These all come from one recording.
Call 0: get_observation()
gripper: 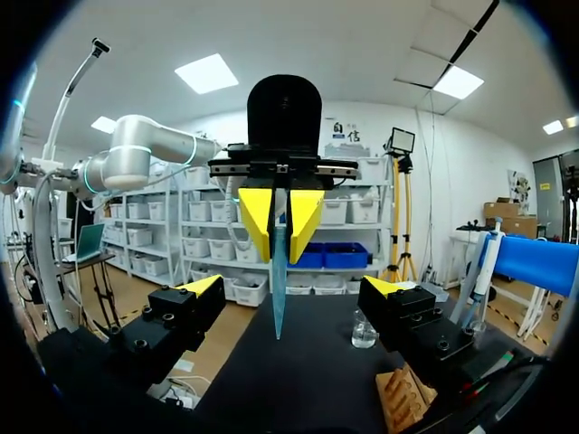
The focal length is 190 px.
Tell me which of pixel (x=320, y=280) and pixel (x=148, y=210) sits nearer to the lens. pixel (x=320, y=280)
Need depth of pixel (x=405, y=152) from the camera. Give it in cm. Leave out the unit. 155
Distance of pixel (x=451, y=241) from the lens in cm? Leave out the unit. 205
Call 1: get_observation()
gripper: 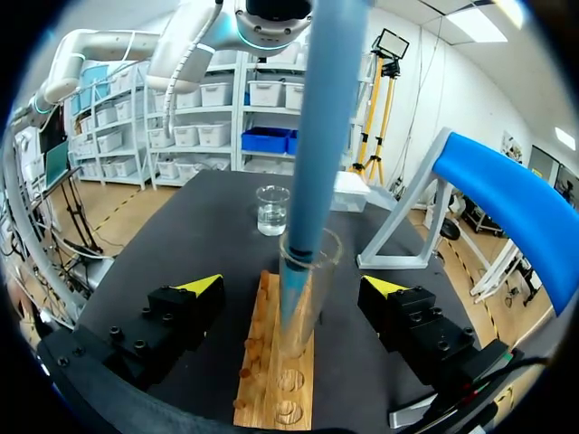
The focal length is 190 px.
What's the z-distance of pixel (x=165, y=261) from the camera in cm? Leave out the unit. 28
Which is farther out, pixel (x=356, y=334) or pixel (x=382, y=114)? pixel (x=382, y=114)
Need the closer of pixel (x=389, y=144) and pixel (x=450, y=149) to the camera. pixel (x=450, y=149)
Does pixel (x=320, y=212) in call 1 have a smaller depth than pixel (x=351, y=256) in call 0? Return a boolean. true
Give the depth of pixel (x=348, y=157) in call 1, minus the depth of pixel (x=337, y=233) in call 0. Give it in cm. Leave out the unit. -43
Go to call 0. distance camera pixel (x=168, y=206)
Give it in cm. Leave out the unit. 202
